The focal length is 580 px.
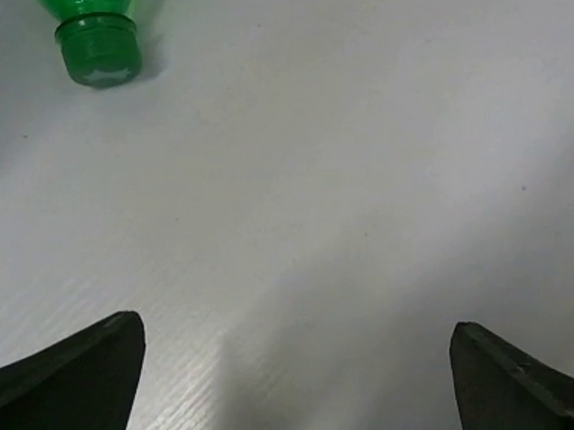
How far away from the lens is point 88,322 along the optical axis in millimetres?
231

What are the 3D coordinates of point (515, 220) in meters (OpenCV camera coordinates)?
(0.094, 0.002, 0.237)

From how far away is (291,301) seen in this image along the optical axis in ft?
0.756

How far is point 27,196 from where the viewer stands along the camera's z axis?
247 mm

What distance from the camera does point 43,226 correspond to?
9.58 inches

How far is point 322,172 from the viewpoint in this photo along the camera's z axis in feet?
0.805

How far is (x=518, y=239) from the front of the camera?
23.4 centimetres

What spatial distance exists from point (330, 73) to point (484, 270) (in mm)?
107

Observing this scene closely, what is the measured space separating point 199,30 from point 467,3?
0.120 m

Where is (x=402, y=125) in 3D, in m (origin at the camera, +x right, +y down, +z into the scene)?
(0.049, -0.038, 0.250)

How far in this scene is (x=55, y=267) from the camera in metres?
0.238

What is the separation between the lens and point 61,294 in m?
0.235

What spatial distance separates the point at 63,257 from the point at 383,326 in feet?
0.433

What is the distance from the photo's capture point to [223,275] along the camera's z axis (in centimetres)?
23.5

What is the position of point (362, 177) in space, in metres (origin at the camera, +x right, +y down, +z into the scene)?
(0.032, -0.015, 0.244)

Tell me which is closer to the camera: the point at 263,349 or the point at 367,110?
the point at 263,349

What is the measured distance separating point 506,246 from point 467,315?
33 millimetres

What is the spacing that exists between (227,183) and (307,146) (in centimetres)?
3.7

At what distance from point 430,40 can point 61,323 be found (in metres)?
0.196

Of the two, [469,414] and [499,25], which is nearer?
[469,414]

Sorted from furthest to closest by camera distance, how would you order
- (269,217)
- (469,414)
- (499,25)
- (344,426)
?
(499,25)
(269,217)
(344,426)
(469,414)

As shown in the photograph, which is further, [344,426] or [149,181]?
[149,181]

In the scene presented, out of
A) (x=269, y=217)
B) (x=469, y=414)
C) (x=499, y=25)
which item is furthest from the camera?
(x=499, y=25)
